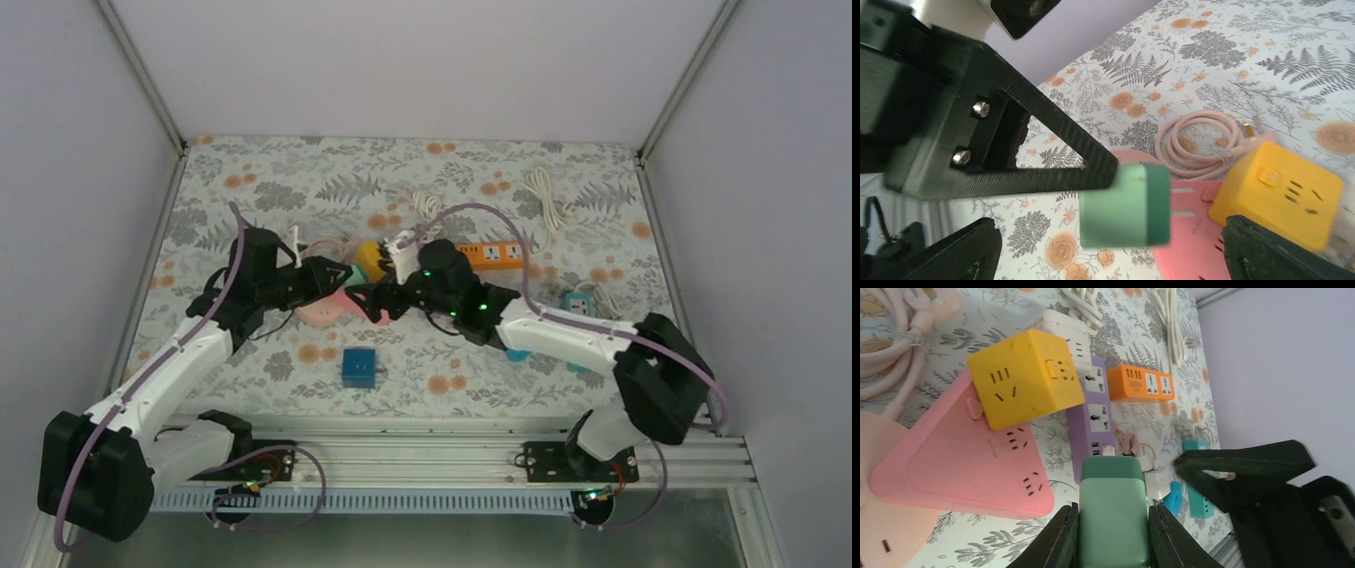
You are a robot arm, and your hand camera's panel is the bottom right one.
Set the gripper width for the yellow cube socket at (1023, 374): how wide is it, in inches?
Somewhere near 3.1 in.
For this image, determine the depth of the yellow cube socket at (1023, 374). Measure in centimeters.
Depth: 17.4 cm.
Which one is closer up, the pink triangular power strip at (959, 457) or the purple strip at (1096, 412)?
The pink triangular power strip is closer to the camera.
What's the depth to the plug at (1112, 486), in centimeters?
Depth: 10.0 cm.
